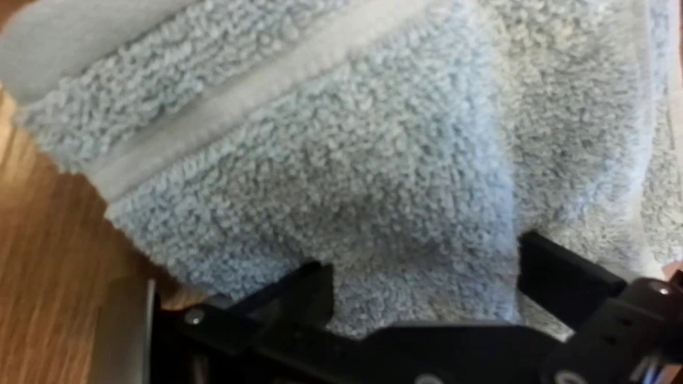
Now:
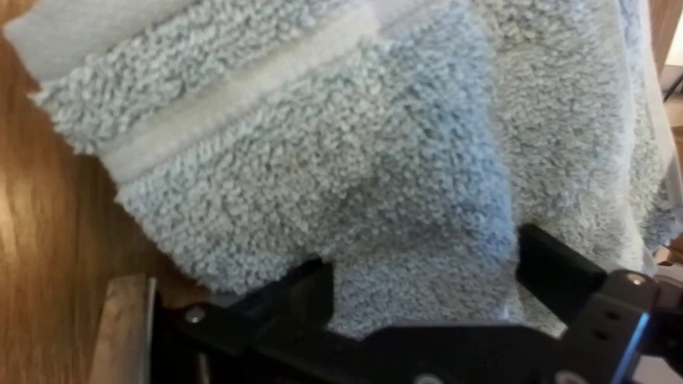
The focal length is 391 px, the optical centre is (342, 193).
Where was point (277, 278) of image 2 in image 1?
moved
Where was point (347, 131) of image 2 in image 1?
moved
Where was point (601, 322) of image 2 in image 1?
on the gripper
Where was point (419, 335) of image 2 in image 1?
on the gripper
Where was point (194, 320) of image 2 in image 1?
on the gripper
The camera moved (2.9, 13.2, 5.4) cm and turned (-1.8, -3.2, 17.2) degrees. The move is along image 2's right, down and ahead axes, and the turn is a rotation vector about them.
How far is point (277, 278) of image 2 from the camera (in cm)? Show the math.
Same point in image 1: it moved, so can't triangulate
Depth: about 11.7 cm
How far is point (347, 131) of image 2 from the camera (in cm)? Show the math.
Same point in image 1: it moved, so can't triangulate
Depth: about 10.4 cm
